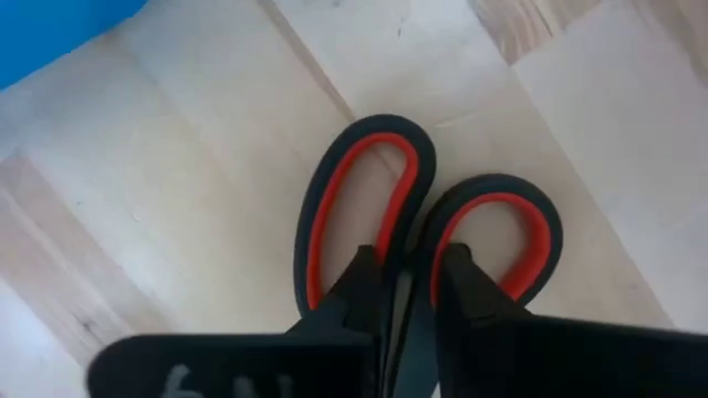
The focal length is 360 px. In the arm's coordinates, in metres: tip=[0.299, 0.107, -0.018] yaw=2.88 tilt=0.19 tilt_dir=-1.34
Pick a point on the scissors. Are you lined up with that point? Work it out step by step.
Scissors: pixel (365, 189)
Spot straight below the gripper: (391, 262)
Gap right in the picture ≈ -0.007 m
Gap up in the picture ≈ 0.024 m
Picture right, in the arm's axes = (cos(yaw), sin(yaw)) = (cos(2.88), sin(2.88)) = (-0.966, 0.259)
Picture up, in the arm's axes = (-sin(yaw), cos(yaw)) = (-0.259, -0.966)
Move = gap right · picture right + gap up · picture up = -0.007 · (-0.966, 0.259) + 0.024 · (-0.259, -0.966) = (0.001, -0.025) m
Target = tip + move = (0.299, 0.107) + (0.001, -0.025) = (0.300, 0.082) m
Length of the move = √(0.001² + (-0.025)²) = 0.025 m
Lined up (within 0.02 m)? 0.025 ≥ 0.02, so no
